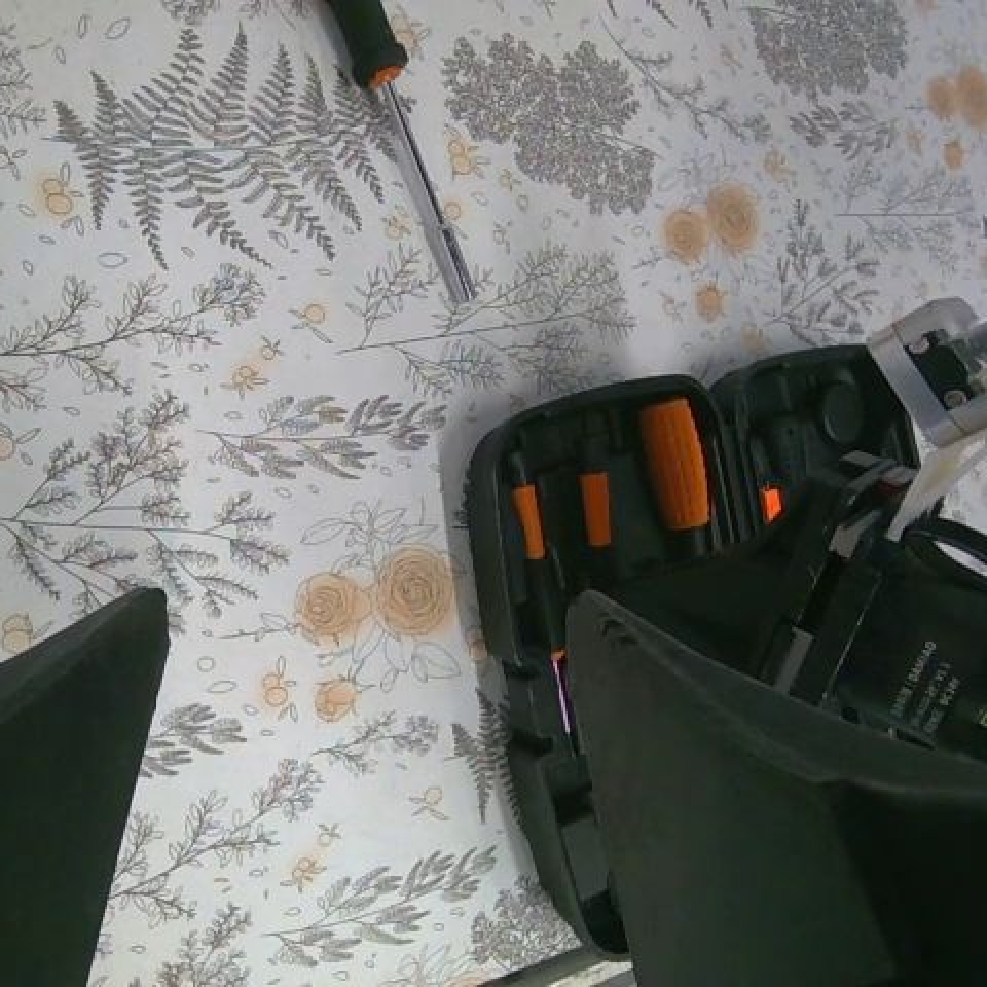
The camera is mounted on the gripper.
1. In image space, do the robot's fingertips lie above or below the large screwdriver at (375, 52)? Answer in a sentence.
In the image, the robot's fingertips are below the large screwdriver at (375, 52).
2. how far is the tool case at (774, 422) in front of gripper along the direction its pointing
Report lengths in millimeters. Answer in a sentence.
The fingertips would come level with the tool case at (774, 422) after a forward move of 227mm.
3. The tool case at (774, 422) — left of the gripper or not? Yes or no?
no
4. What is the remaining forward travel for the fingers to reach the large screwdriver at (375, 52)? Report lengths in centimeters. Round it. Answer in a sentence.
The forward distance from the fingertips along the tool axis to the large screwdriver at (375, 52) is 28cm.
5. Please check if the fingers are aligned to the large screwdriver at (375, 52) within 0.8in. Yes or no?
yes
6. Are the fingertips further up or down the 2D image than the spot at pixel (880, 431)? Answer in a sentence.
The fingertips are further down in the 2D image.
